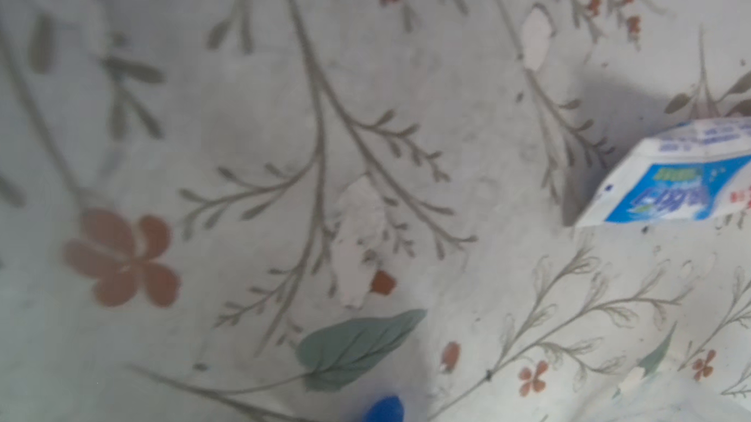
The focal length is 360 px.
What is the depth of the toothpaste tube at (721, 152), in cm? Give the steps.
Actual size ≈ 2.4 cm
Edge pixels: (719, 117), (725, 215)
Apparent size = √((725 − 719)² + (215 − 117)²) = 98 px
Depth = focal length × actual size / apparent size = 360 × 2.4 / 98 = 8.8 cm
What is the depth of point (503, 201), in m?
0.088
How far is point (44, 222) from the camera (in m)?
0.061
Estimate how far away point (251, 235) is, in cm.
7.2
